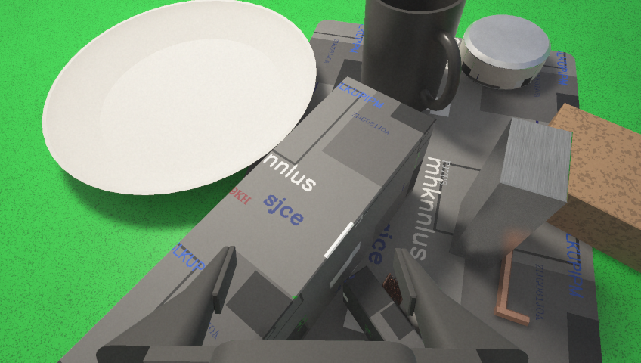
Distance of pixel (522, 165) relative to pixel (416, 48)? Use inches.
Roughly 6 inches.
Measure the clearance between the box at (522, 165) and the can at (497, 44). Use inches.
Roughly 6 inches.
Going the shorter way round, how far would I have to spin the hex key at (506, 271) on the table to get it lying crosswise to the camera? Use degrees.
Roughly 69°.
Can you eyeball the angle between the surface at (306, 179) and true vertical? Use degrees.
Roughly 90°.
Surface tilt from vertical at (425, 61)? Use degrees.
Roughly 0°.
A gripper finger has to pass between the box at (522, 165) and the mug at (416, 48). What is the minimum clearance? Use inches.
Roughly 3 inches.
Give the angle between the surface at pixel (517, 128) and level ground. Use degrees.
Roughly 0°.
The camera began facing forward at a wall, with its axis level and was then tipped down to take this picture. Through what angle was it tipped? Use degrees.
Roughly 58°.
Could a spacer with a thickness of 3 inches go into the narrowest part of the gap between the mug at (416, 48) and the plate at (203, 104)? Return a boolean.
False
